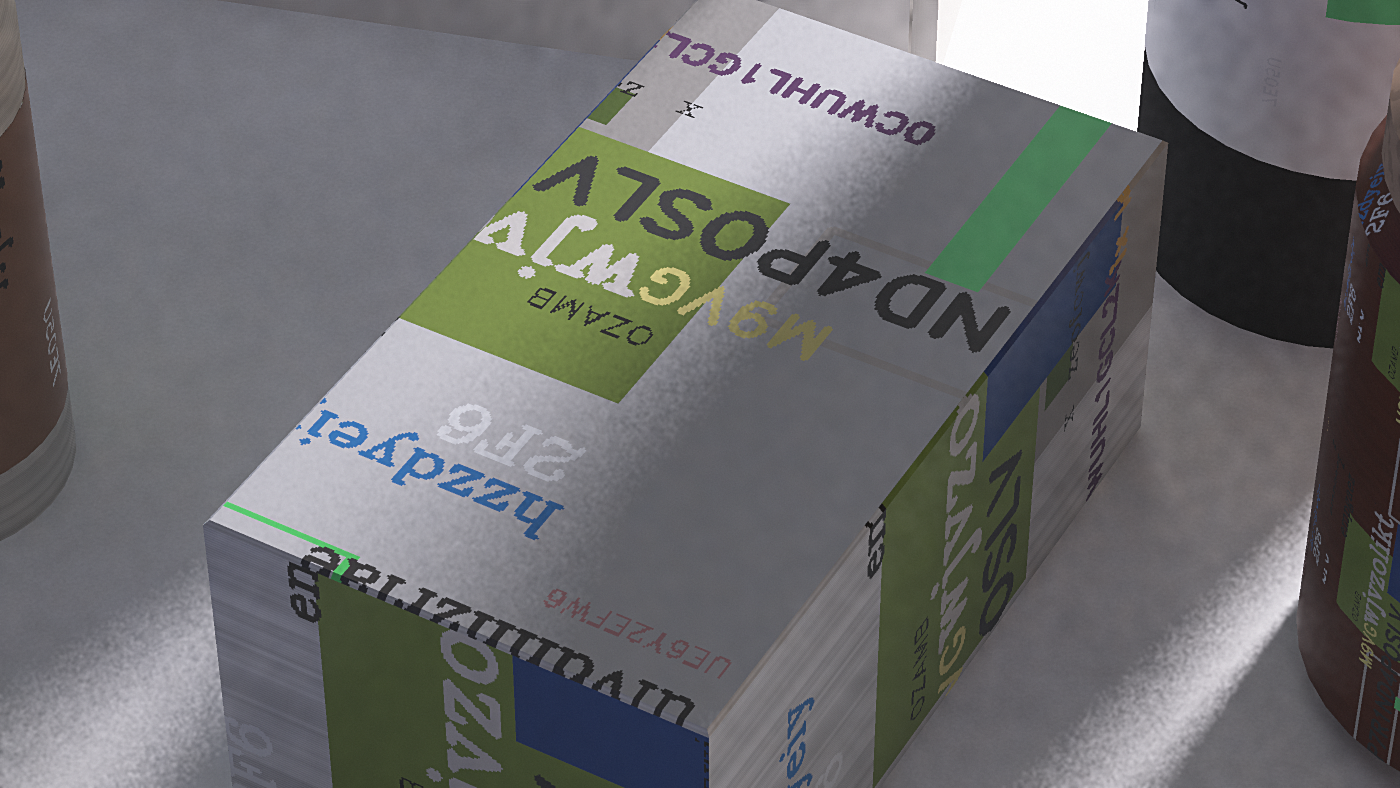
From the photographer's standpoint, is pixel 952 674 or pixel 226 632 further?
pixel 952 674

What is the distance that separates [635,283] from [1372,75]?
0.140 meters

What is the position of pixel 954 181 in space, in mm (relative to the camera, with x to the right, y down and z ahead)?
(42, -35, 697)

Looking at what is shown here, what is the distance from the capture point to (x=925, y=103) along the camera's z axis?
0.712 m

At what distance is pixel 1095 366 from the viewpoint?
28.07 inches

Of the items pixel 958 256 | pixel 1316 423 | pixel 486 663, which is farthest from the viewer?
pixel 1316 423

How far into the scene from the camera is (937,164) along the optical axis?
700 mm

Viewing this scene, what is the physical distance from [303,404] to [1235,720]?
17.9cm

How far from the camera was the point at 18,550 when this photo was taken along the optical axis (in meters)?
0.728

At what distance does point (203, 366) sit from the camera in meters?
0.763

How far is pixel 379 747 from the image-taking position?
650 mm

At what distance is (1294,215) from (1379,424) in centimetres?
10.9

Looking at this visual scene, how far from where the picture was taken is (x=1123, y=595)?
720 millimetres

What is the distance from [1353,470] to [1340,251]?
0.329 feet

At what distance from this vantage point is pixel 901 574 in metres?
0.658

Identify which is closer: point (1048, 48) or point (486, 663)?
point (486, 663)

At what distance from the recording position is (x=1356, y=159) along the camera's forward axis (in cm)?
73.7

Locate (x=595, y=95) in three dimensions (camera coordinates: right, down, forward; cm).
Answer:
(-2.1, -5.9, 82.2)

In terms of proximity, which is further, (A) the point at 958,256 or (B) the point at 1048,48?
(B) the point at 1048,48

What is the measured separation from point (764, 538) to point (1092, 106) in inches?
8.30

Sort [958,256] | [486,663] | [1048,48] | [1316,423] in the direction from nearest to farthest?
[486,663] → [958,256] → [1316,423] → [1048,48]

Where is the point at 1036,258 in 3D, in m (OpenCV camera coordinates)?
(0.055, -0.022, 0.683)

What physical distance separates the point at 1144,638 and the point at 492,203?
16.3cm
